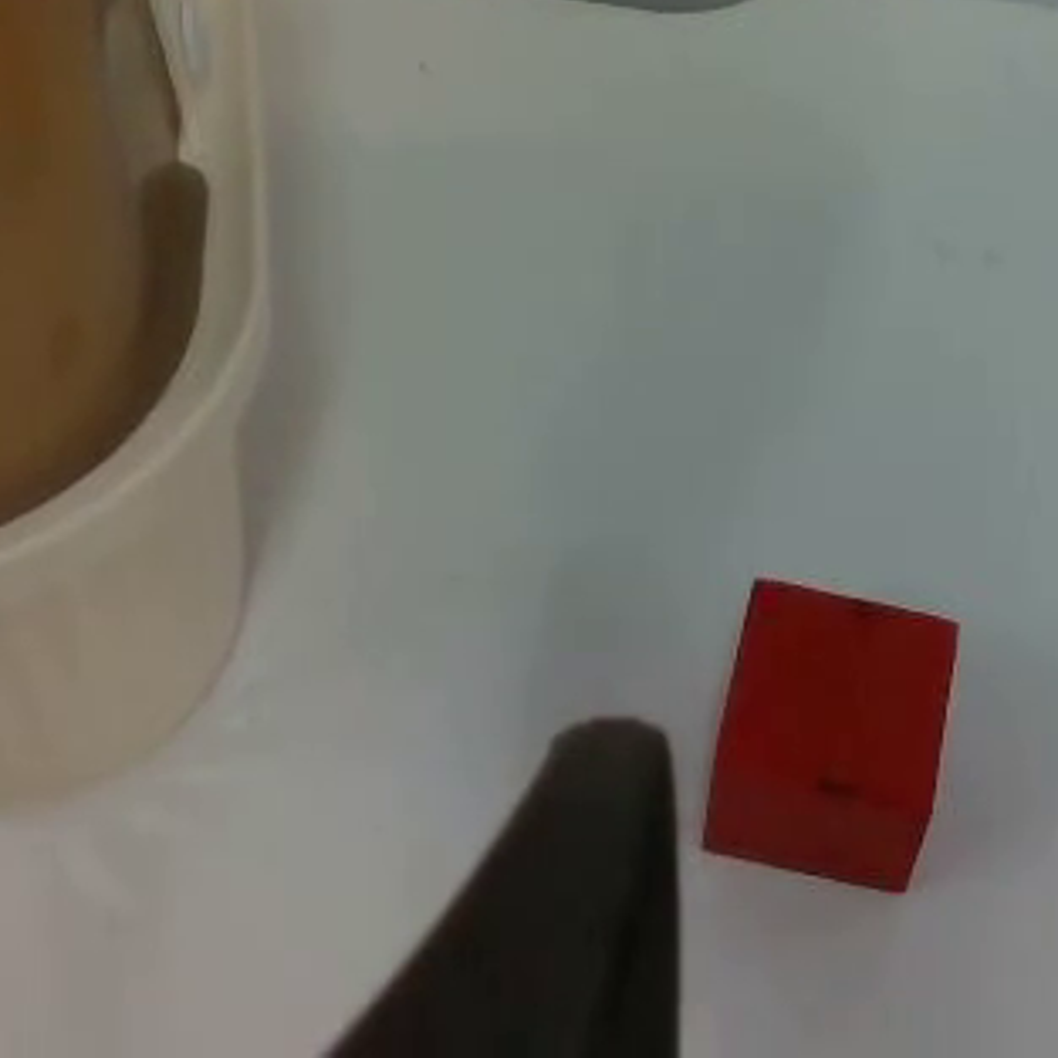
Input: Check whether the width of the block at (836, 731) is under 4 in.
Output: yes
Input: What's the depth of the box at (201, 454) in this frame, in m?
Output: about 0.40 m
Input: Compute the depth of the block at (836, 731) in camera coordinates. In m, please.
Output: about 0.46 m
